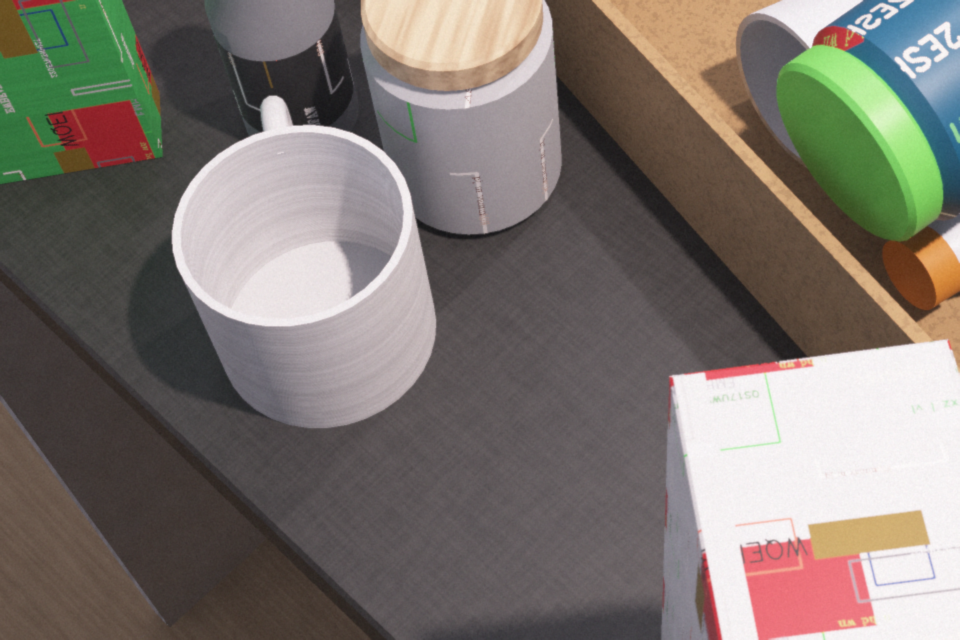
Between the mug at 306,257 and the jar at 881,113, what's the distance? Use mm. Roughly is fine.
about 245 millimetres
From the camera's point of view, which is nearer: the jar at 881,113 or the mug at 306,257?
the jar
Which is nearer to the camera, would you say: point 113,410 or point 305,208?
point 305,208
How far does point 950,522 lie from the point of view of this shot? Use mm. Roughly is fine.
about 349 millimetres
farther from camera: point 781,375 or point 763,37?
point 763,37
